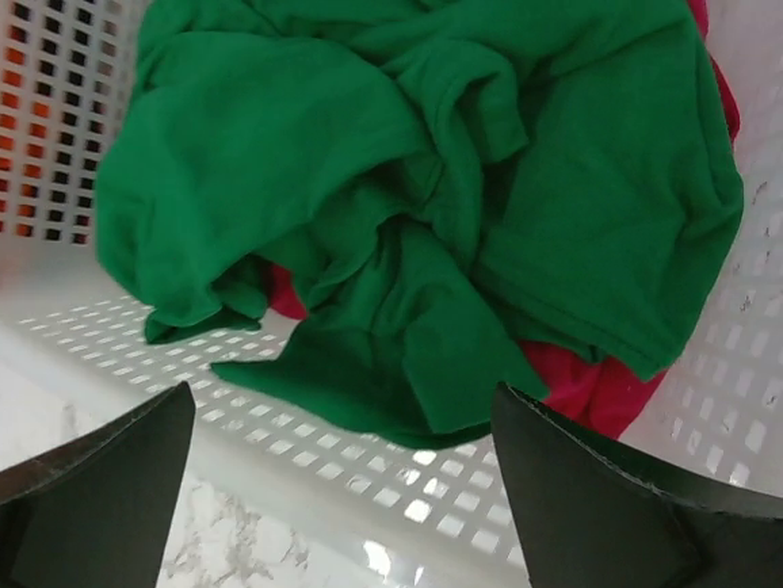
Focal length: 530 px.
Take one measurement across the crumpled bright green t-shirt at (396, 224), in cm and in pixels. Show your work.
Real span ≈ 26.9 cm
Edge pixels: (96, 224), (738, 224)
Span in the image = 738 − 96 = 642 px
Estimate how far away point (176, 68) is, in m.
0.239
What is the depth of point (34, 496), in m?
0.076
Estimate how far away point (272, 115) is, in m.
0.187
